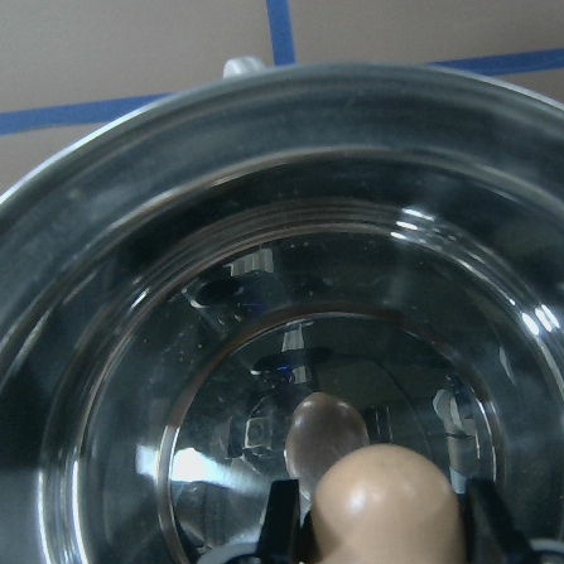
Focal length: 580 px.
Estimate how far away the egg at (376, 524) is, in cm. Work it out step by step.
Actual size ≈ 3.8 cm
Edges: (311, 524), (462, 524)
Apparent size = 462 - 311 = 151 px
Depth = focal length * actual size / apparent size = 580 * 3.8 / 151 = 14.6 cm
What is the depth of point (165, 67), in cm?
26.6
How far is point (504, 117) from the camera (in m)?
0.151
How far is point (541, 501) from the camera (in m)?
0.221
